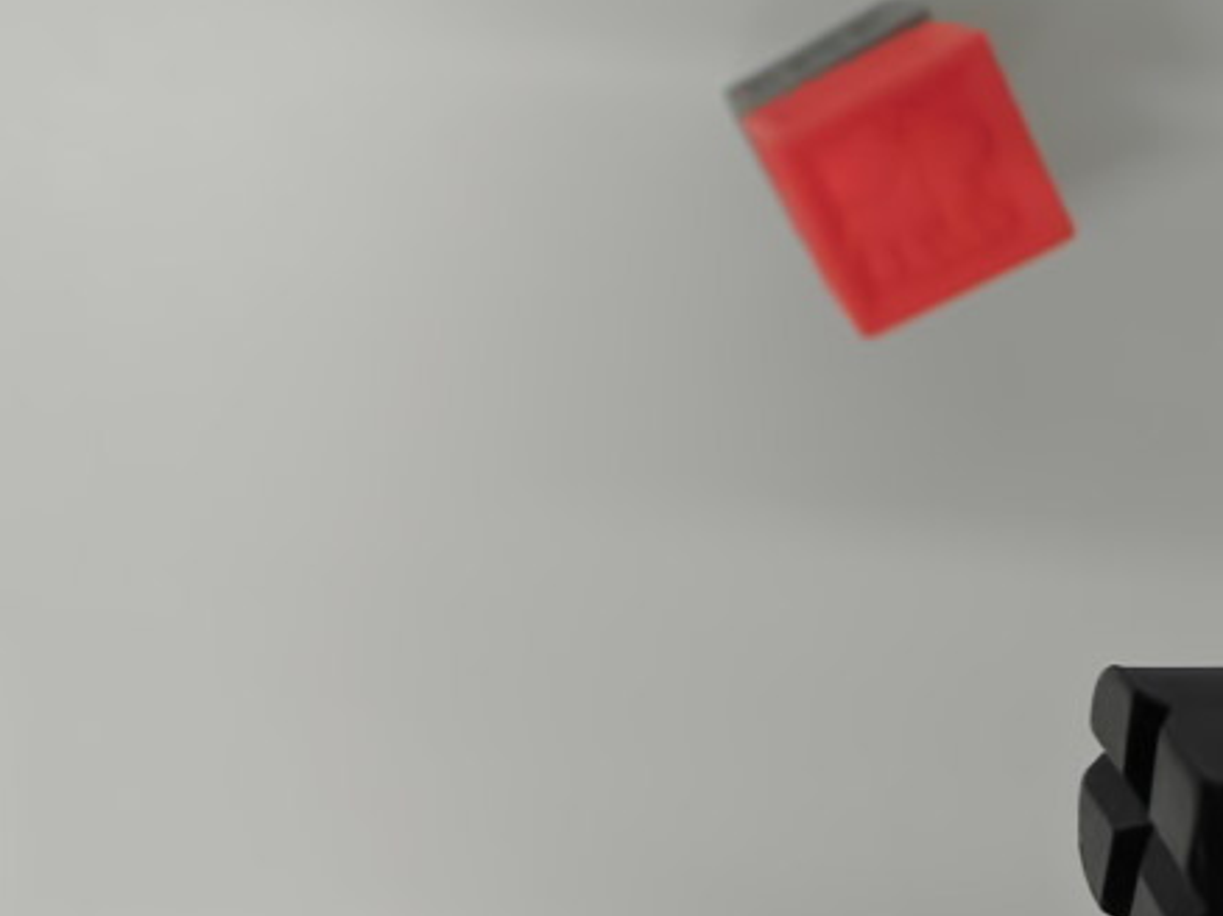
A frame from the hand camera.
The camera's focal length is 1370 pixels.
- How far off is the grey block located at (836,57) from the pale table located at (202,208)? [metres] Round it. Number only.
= 0.20
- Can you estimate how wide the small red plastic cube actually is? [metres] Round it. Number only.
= 0.06
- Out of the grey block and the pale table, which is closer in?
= grey block
